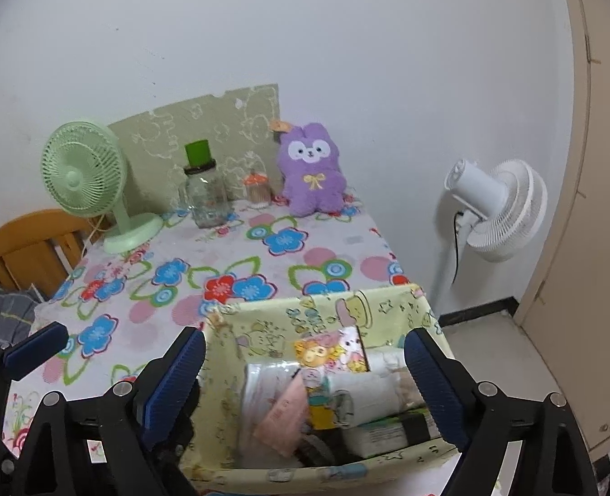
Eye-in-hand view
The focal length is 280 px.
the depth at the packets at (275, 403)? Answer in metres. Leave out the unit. 0.229
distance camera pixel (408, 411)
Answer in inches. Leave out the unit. 6.3
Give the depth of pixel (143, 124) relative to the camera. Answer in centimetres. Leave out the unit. 56.5
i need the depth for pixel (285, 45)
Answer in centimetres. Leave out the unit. 51.3
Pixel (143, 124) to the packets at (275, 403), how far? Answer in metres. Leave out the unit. 0.679
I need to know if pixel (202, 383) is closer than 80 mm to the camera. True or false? False.
